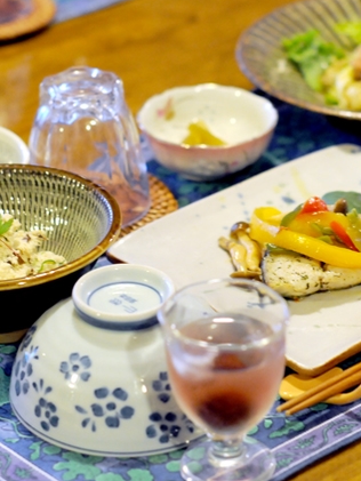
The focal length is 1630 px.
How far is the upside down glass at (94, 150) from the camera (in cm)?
105.5
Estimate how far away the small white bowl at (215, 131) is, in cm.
115.6
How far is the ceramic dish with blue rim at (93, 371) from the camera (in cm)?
85.8
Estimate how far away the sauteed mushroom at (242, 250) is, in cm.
99.9
